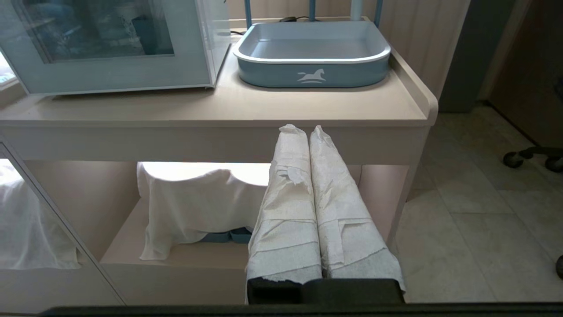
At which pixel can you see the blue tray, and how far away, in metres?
[312, 75], 0.577 metres

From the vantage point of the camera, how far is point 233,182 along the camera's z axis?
2.475ft

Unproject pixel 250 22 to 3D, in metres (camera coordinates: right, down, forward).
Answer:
(-0.095, -0.402, 0.835)

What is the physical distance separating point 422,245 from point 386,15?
3.384ft

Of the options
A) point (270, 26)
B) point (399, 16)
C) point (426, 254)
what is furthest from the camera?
point (426, 254)

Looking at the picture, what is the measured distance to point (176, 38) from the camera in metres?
0.525

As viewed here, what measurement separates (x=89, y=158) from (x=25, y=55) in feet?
0.716

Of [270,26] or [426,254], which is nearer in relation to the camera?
[270,26]

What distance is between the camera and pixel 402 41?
1065mm

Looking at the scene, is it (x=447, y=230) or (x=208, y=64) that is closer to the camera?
(x=208, y=64)

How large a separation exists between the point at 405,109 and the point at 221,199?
1.686ft

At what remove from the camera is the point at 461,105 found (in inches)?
90.22

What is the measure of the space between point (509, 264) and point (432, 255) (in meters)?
0.338

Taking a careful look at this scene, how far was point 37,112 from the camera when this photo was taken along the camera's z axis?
0.545 m

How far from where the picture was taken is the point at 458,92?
87.43 inches

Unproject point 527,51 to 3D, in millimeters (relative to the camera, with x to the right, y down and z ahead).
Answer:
(1731, -763, 1989)

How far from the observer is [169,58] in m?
0.548

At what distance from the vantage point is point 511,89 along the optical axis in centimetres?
214.8
